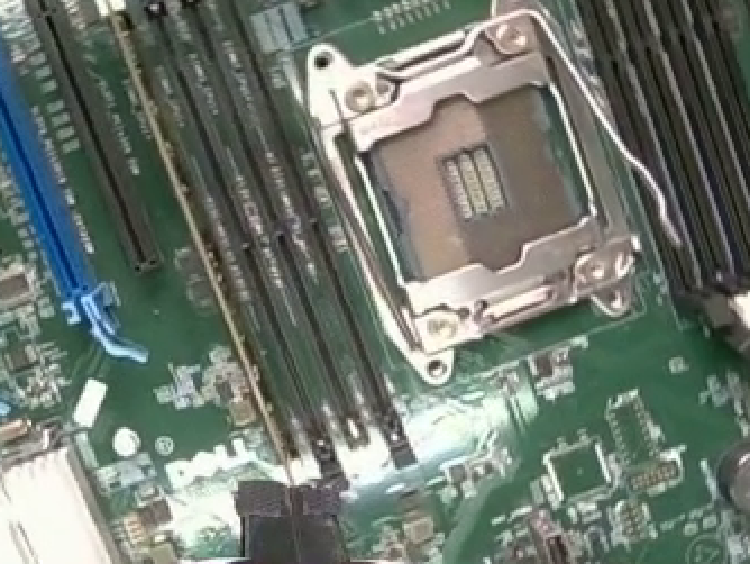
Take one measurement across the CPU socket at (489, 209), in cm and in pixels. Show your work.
Actual span: about 8.3 cm
Opposite edges: (428, 44), (530, 317)
Span in the image = sqrt((530 - 428)^2 + (317 - 44)^2) = 291 px
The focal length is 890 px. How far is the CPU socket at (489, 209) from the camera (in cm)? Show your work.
Depth = focal length * actual span / span in the image = 890 * 8.3 / 291 = 25.4 cm
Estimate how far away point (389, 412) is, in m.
0.254
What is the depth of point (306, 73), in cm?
25.1
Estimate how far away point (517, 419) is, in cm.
26.1
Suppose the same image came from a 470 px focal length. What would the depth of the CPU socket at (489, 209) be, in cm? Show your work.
Depth = focal length * actual span / span in the image = 470 * 8.3 / 291 = 13.4 cm
